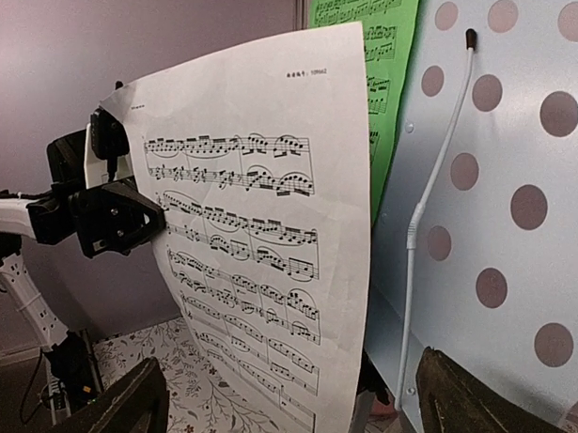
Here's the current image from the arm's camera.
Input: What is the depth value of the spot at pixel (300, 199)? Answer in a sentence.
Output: Looking through the camera, the spot at pixel (300, 199) is about 14.1 cm away.
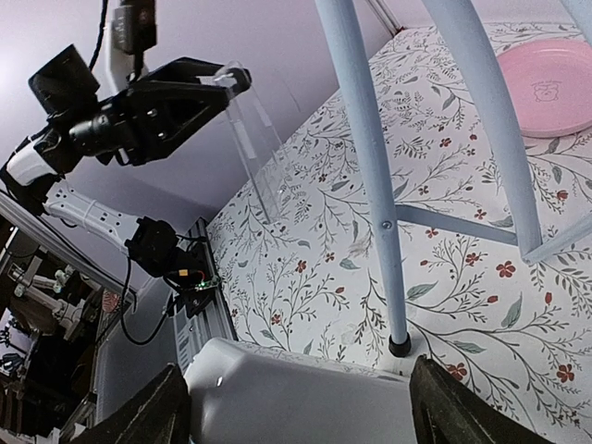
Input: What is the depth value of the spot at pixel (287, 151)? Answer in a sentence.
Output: Looking through the camera, the spot at pixel (287, 151) is about 66.3 cm away.
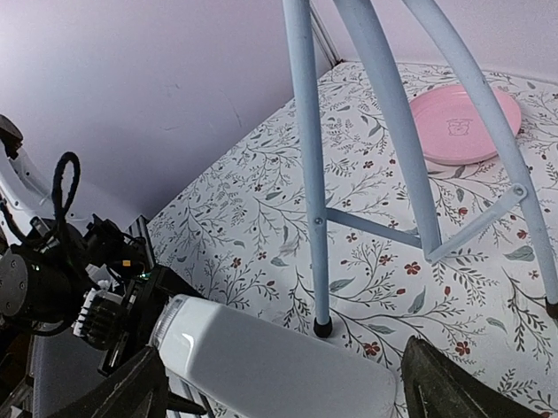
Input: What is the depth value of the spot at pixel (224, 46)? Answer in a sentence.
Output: Looking through the camera, the spot at pixel (224, 46) is about 70.2 cm away.
